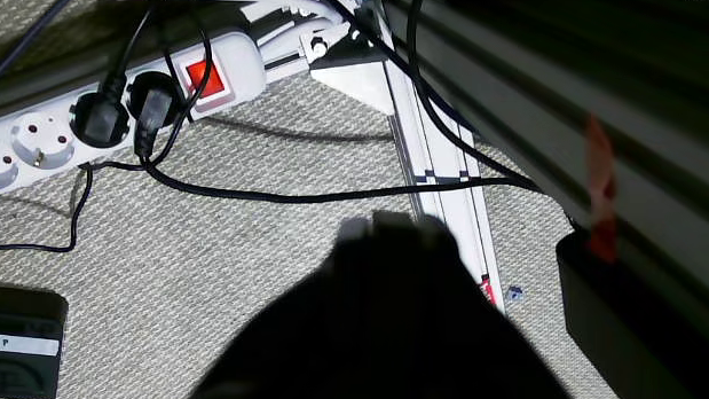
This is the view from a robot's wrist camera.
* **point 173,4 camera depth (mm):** 405
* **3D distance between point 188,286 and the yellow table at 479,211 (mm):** can't see any yellow table
